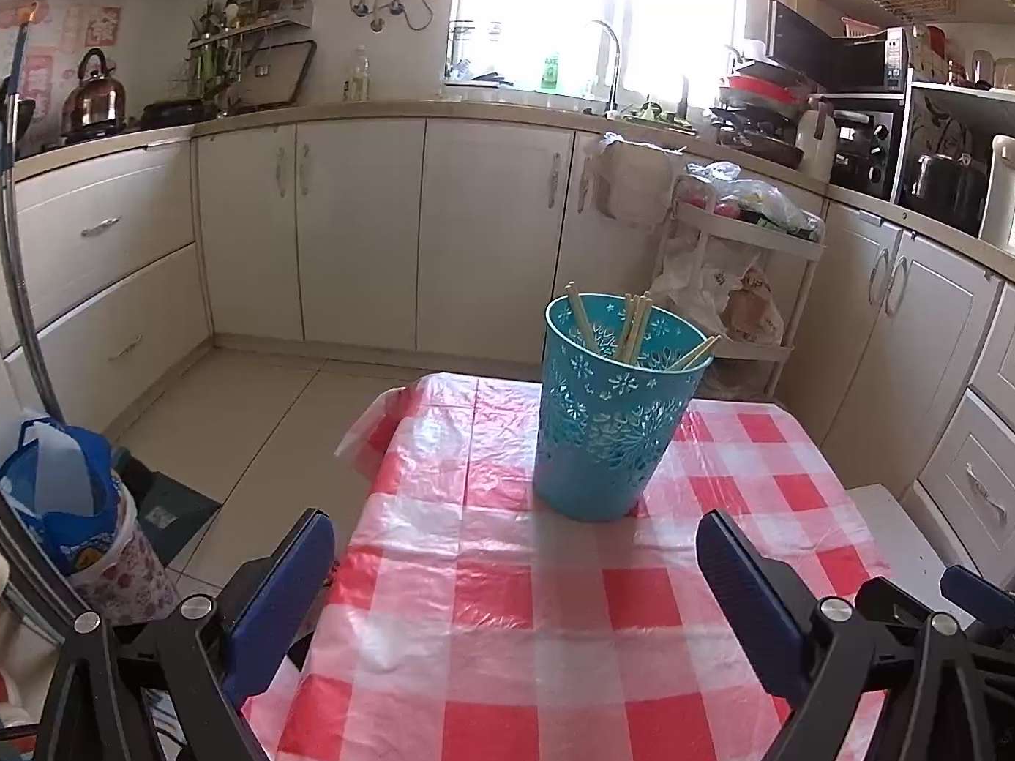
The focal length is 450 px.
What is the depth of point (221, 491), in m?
0.84
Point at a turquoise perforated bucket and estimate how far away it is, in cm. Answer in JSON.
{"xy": [611, 417], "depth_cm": 29.9}
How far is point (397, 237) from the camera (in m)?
1.13
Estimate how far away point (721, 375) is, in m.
1.10
